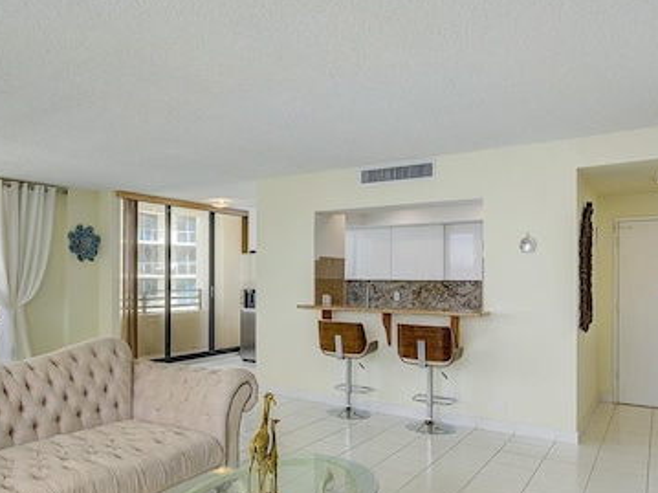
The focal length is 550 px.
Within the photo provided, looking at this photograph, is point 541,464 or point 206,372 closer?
point 206,372

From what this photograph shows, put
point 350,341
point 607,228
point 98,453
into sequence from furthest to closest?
point 607,228, point 350,341, point 98,453

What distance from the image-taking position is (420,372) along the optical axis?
18.2ft

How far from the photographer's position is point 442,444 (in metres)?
4.65

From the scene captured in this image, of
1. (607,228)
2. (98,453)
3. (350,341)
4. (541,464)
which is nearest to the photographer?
(98,453)

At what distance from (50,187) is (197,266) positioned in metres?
2.80

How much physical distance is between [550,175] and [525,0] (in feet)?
9.27

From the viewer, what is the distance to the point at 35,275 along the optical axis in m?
6.29

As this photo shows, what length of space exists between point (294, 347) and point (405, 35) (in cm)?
413

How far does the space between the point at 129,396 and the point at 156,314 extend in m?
4.84

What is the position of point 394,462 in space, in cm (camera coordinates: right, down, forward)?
(46, 158, 409)

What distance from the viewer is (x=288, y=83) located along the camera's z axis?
327cm

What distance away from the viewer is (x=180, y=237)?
846 cm

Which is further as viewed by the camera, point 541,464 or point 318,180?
point 318,180

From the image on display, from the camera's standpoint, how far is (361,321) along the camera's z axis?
594cm

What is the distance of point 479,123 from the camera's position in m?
4.36

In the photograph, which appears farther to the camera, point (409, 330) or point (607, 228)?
point (607, 228)

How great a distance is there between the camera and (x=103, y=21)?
2.37 metres

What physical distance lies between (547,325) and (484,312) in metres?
0.49

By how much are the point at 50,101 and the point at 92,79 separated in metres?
0.58

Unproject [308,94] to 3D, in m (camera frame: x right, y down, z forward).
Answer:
(-0.15, -0.94, 3.48)

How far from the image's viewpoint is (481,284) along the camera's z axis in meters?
5.84

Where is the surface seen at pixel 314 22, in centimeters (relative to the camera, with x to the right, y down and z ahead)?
(-8, -100, 252)
